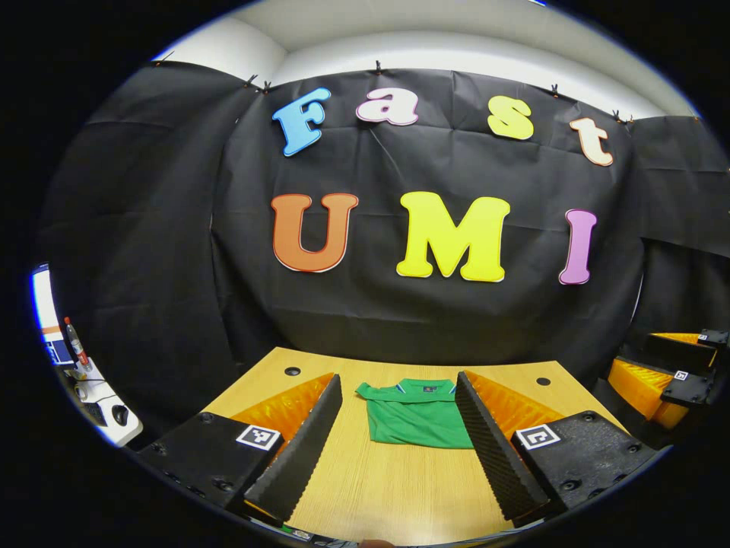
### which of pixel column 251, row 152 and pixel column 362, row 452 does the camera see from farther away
pixel column 251, row 152

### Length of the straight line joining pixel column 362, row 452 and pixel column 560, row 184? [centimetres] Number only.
105.1

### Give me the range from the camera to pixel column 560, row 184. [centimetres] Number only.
57.1

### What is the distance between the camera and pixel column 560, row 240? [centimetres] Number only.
58.9

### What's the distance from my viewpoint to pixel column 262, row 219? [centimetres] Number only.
78.0

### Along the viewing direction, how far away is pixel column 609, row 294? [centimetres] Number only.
56.8

